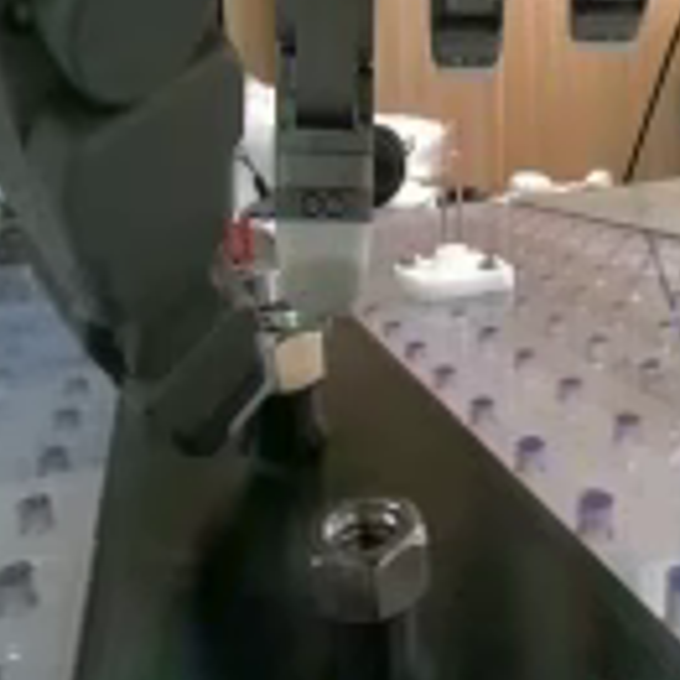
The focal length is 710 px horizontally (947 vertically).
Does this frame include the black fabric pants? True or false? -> false
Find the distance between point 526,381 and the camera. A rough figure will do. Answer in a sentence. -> From the lens, point 526,381 is about 181 millimeters away.
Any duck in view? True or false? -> false
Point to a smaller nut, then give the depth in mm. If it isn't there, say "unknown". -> 371,558, 76 millimeters
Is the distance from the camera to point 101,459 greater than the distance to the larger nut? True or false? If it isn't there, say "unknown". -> true
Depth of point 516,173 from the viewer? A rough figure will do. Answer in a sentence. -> From the lens, point 516,173 is about 2818 millimeters away.
